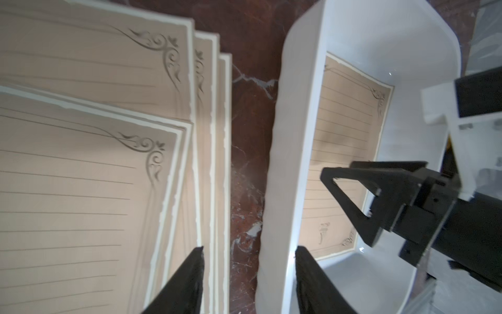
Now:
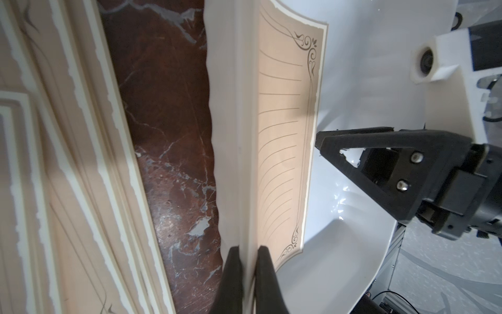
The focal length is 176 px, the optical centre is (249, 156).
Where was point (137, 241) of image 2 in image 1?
[218, 228]
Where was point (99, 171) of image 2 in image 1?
[210, 173]
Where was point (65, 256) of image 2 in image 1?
[178, 229]
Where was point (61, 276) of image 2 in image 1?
[172, 243]
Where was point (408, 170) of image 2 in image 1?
moved
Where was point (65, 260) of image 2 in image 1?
[177, 232]
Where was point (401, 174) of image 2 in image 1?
moved
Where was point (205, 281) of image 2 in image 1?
[251, 280]
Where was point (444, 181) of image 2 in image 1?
moved
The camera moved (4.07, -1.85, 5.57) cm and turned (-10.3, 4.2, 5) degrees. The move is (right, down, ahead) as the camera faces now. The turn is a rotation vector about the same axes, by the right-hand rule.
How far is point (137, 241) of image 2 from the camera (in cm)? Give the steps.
Match in image 1: (218, 228)
Lens distortion: small
Without the rotation = (218, 228) rotated by (10.3, -4.2, -5) degrees = (211, 197)
Parallax in x = 211 − 137 = 74 px
Pixels from centre = 211 − 249 = -38 px
Depth = (focal length × move right − pixels from centre × move ahead) ÷ parallax = (176 × 4.07 − (-38) × 5.57) ÷ 74 = (716.32 − (-211.66)) ÷ 74 = 927.98 ÷ 74 = 12.5 cm
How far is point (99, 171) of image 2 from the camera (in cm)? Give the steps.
Match in image 1: (210, 173)
Lens distortion: small
Without the rotation = (210, 173) rotated by (10.3, -4.2, -5) degrees = (197, 145)
Parallax in x = 197 − 99 = 98 px
Pixels from centre = 197 − 249 = -52 px
Depth = (focal length × move right − pixels from centre × move ahead) ÷ parallax = (176 × 4.07 − (-52) × 5.57) ÷ 98 = (716.32 − (-289.64)) ÷ 98 = 1005.96 ÷ 98 = 10.3 cm
